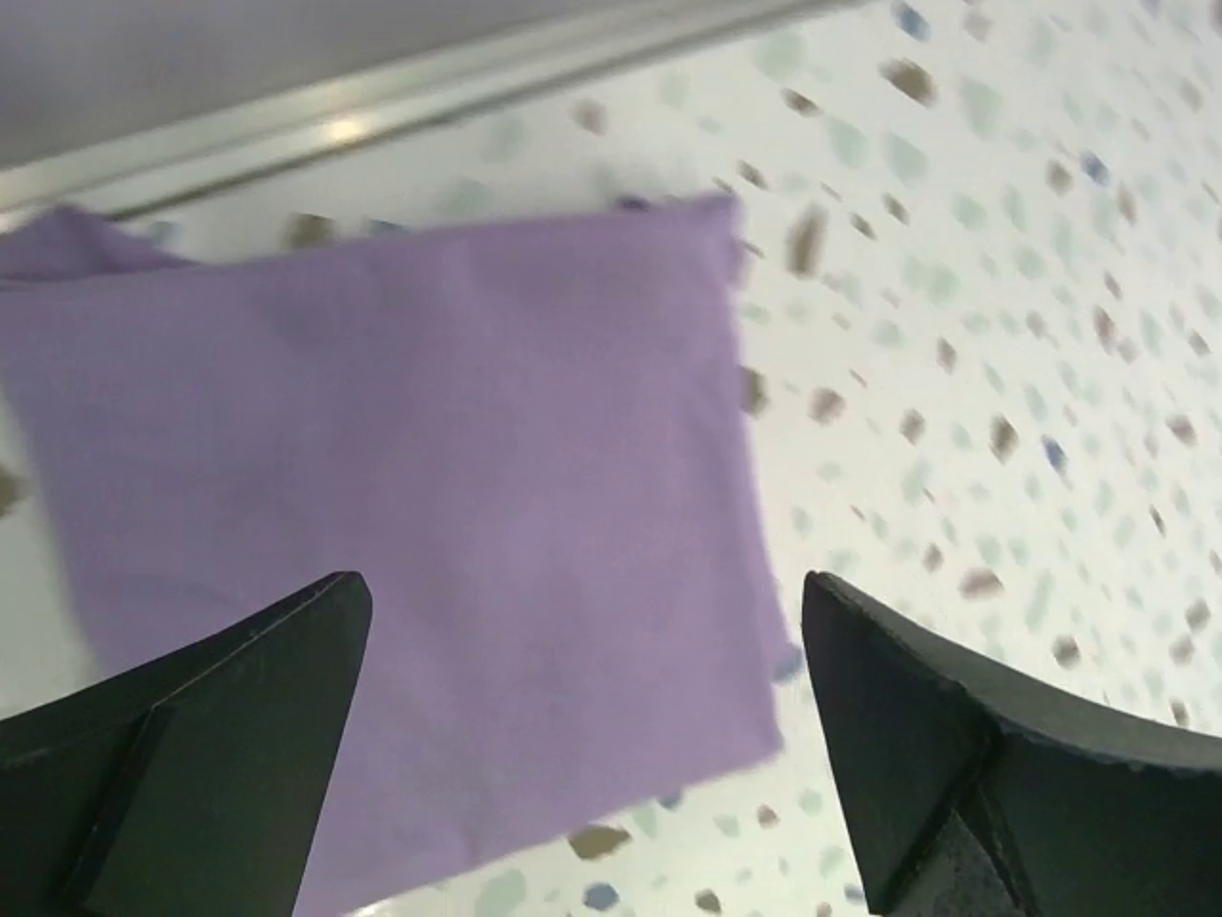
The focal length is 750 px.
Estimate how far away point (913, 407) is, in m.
0.34
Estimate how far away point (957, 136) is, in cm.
33.8
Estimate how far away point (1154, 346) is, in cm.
40.3
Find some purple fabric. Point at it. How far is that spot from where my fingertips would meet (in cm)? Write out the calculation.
Where the fingertips would meet: at (582, 588), depth ≈ 14.8 cm
Purple fabric: at (485, 419), depth ≈ 26.0 cm
Ahead = object depth − fingertip depth = 26.0 − 14.8 = 11.2 cm
Right of the fingertips ≈ -4.0 cm
Down from the fingertips ≈ -4.0 cm
Total distance = √(ahead² + right² + down²) = √(11.2² + (-4.0)² + (-4.0)²) = 12.5 cm
